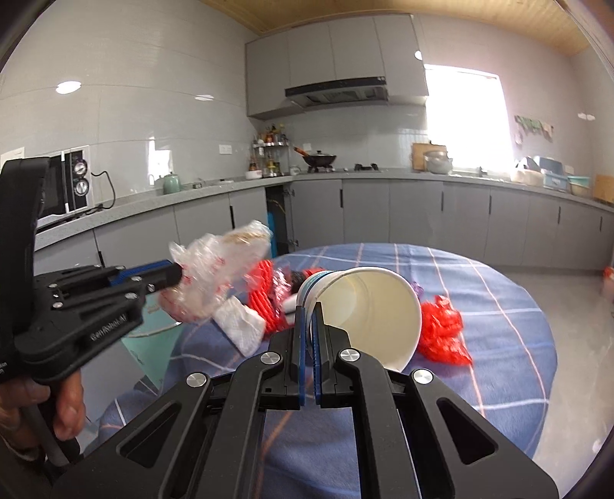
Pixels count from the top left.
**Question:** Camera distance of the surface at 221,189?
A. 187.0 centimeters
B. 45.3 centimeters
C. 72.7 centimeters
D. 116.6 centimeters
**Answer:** D. 116.6 centimeters

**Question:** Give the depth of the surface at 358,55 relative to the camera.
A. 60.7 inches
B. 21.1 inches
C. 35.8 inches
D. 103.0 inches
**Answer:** A. 60.7 inches

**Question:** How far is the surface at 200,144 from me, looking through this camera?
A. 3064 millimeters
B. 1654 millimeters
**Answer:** B. 1654 millimeters

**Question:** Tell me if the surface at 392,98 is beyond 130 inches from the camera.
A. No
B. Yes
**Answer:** A. No

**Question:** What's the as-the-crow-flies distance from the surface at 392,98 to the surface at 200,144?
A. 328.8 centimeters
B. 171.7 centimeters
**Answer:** B. 171.7 centimeters

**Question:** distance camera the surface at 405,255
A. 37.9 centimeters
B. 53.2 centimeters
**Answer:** B. 53.2 centimeters

